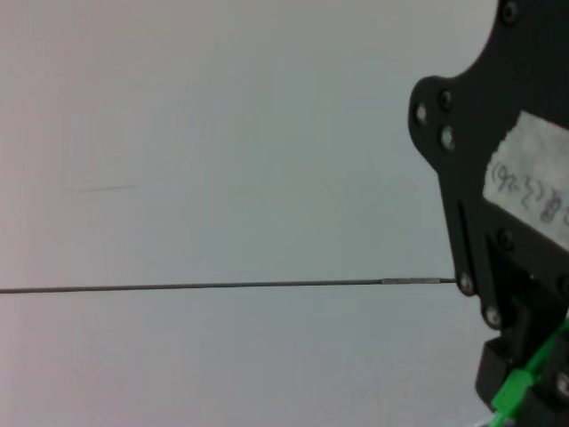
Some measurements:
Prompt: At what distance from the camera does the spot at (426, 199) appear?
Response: Roughly 411 mm

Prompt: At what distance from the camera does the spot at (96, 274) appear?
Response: Roughly 435 mm

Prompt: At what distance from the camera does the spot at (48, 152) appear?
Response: Roughly 449 mm

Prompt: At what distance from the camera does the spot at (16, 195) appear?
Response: Roughly 450 mm

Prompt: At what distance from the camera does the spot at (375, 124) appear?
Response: Roughly 419 mm

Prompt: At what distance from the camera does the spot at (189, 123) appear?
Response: Roughly 438 mm

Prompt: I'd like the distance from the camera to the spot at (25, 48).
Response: Roughly 454 mm

